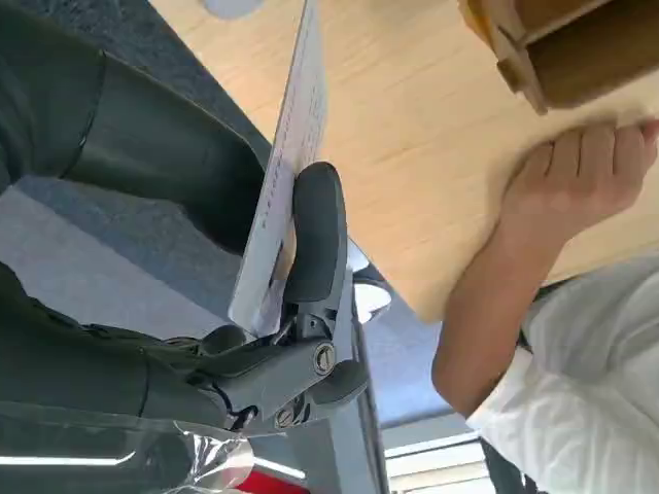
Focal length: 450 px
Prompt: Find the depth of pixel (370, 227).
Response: 46.4 cm

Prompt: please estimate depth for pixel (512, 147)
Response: 40.2 cm

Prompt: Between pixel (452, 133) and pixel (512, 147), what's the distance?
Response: 6.2 cm

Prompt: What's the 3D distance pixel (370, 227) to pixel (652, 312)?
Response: 43.2 cm

